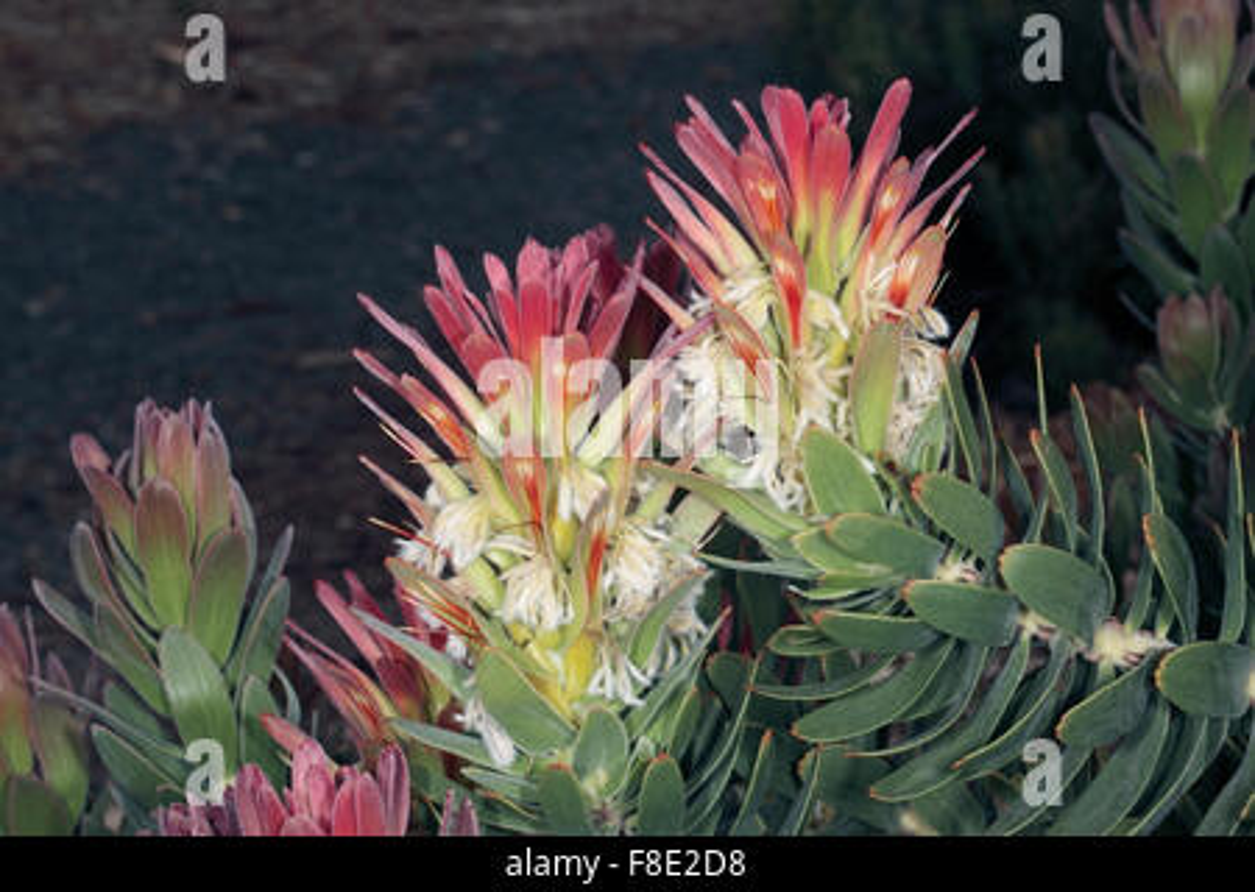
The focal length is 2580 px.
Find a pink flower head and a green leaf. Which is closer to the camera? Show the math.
Pink flower head: pixel (305, 801), depth ≈ 49.4 cm
Green leaf: pixel (1234, 556), depth ≈ 59.4 cm
Compare the depths: 49.4 < 59.4
Closer: pink flower head
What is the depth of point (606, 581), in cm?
53.6
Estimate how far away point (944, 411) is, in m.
0.564
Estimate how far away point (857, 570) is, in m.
0.564
